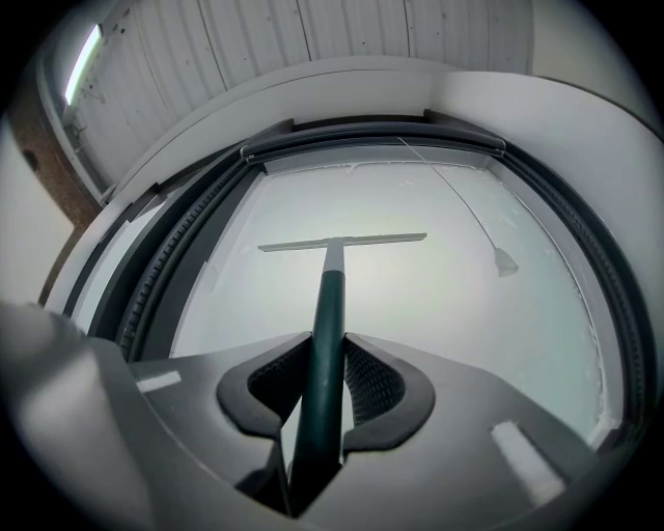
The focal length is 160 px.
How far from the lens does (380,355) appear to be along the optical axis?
0.070 metres

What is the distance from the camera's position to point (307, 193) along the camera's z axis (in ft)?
1.128

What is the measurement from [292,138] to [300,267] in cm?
36.4

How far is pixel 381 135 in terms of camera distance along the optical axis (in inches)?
12.74

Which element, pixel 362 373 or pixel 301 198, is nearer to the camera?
pixel 362 373

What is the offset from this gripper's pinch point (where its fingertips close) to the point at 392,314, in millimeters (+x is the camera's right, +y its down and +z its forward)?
(76, 7, 58)

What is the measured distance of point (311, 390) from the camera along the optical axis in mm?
74

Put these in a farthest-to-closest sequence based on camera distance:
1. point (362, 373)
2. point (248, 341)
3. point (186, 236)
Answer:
point (186, 236)
point (248, 341)
point (362, 373)

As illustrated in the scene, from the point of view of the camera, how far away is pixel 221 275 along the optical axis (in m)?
0.233

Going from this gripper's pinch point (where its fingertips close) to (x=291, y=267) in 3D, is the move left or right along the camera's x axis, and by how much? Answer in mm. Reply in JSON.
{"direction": "left", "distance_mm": 51}

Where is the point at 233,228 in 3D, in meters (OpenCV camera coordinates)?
(-0.209, -0.071, 0.305)

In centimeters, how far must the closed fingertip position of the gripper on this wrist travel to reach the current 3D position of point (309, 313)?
7.7

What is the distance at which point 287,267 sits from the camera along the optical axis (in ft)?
0.740

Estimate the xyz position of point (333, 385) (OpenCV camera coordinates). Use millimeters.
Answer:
(1, 71, 77)

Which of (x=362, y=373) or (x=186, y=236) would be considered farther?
(x=186, y=236)

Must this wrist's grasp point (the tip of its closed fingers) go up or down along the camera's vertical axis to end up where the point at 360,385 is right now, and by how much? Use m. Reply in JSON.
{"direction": "down", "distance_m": 0.019}

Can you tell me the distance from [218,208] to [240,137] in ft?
3.601

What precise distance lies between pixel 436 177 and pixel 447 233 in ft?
0.693

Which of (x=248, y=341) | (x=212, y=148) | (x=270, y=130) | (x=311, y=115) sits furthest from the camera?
(x=212, y=148)

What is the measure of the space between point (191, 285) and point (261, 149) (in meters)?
0.388

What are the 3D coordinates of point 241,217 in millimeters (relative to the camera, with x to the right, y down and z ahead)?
(-207, -102, 327)

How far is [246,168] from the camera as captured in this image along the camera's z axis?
1.213 feet

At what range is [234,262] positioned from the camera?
246 millimetres

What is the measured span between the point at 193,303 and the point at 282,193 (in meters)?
0.304

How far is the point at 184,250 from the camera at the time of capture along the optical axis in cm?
20.8

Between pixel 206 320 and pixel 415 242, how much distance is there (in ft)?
1.085
